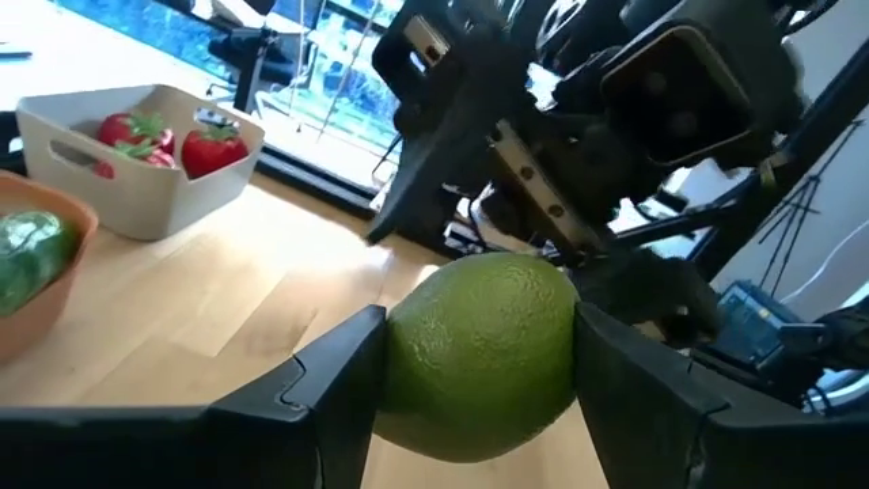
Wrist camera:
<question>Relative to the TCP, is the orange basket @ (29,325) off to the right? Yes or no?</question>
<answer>No.</answer>
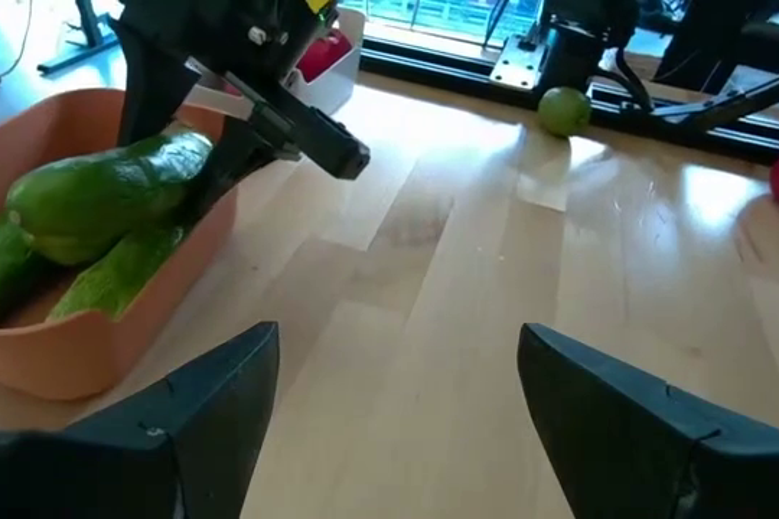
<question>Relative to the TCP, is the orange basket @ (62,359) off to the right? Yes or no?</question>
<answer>No.</answer>
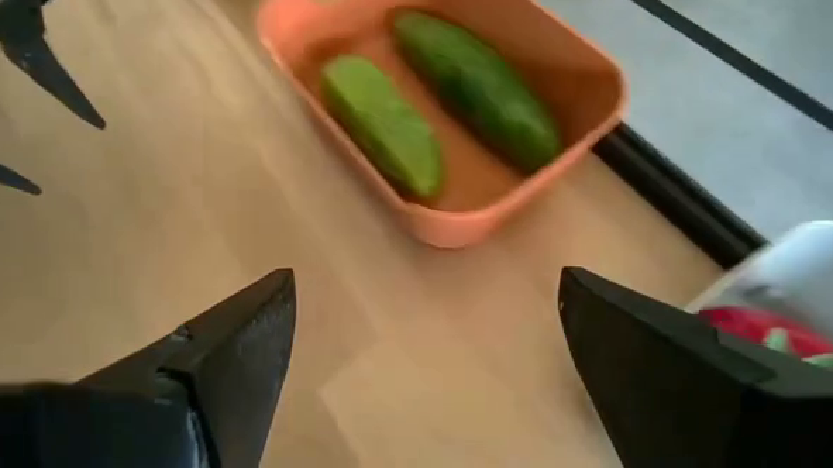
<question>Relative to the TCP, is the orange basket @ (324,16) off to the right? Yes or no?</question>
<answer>No.</answer>
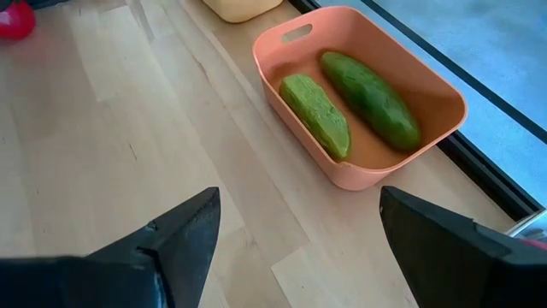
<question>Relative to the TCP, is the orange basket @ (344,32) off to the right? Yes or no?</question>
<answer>Yes.</answer>
